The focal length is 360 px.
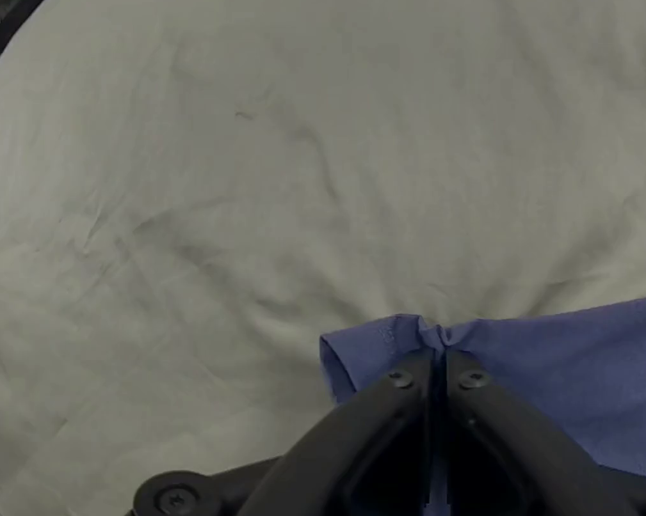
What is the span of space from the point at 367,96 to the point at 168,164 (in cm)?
9.3

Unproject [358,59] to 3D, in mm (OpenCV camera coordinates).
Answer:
(11, -83, 138)

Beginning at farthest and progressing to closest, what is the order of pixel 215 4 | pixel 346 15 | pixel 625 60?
1. pixel 215 4
2. pixel 346 15
3. pixel 625 60

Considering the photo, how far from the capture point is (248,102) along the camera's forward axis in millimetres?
150

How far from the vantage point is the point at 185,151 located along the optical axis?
153mm

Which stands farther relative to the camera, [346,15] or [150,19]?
[150,19]

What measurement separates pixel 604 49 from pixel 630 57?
0.01 m

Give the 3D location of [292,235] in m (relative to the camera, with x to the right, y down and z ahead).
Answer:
(-0.010, -0.007, 0.123)

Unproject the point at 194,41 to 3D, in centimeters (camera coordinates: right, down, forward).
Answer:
(-8.5, -12.0, 18.5)

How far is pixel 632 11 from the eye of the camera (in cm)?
10.0

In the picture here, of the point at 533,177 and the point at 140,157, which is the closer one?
the point at 533,177

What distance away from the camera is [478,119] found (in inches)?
4.39

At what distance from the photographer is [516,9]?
12.1 cm

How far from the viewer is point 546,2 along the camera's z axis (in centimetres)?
11.7

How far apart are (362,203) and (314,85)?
6.1 cm

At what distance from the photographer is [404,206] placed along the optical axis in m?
0.12

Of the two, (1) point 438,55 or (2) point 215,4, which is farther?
(2) point 215,4

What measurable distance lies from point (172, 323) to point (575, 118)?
0.17 m

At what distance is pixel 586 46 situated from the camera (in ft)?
0.34

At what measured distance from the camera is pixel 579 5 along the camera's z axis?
11.1 centimetres

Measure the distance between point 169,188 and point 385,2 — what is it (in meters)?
0.13

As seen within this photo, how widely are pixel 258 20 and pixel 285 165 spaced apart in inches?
4.16

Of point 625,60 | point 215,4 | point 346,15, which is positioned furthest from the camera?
point 215,4
